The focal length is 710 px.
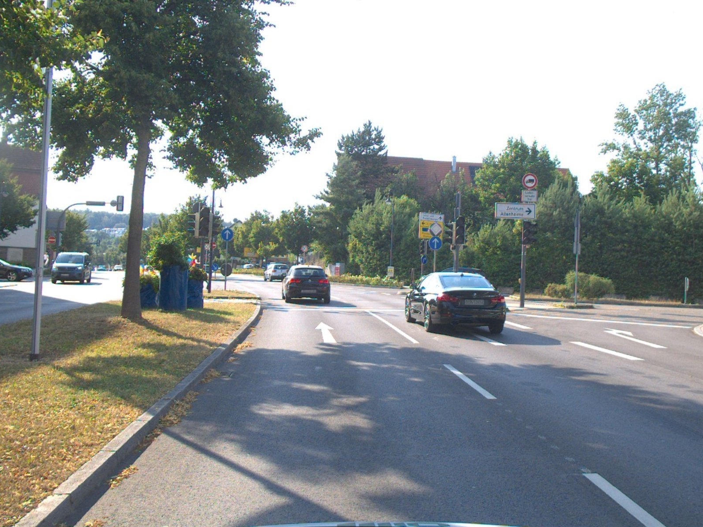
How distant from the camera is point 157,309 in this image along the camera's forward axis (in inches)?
779

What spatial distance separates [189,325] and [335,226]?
175 ft

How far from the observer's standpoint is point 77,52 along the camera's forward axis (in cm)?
722

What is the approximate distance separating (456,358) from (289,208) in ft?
197

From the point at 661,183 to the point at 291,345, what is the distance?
61.9 m

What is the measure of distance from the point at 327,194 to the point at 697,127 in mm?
38249

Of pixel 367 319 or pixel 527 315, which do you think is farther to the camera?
pixel 527 315

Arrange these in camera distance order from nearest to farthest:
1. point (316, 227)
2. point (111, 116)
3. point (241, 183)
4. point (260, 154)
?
1. point (111, 116)
2. point (260, 154)
3. point (241, 183)
4. point (316, 227)

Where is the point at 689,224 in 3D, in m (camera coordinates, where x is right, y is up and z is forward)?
(19.87, 2.19, 41.57)

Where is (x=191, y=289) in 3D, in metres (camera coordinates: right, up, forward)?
(-4.69, -0.72, 20.86)

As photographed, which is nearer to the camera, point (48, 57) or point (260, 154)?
point (48, 57)

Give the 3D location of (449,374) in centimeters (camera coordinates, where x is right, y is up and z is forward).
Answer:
(137, -149, 996)

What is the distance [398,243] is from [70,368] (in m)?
47.0

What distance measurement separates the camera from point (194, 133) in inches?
727

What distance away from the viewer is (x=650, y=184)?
64.6m

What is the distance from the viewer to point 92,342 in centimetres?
1228

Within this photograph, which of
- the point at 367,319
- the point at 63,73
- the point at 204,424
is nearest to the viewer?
the point at 204,424

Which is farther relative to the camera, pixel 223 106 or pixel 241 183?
pixel 241 183

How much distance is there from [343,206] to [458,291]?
54.1m

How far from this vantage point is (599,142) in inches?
2799

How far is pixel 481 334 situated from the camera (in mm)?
16363

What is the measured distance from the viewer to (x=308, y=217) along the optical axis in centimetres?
7018

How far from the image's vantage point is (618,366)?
11.3 meters
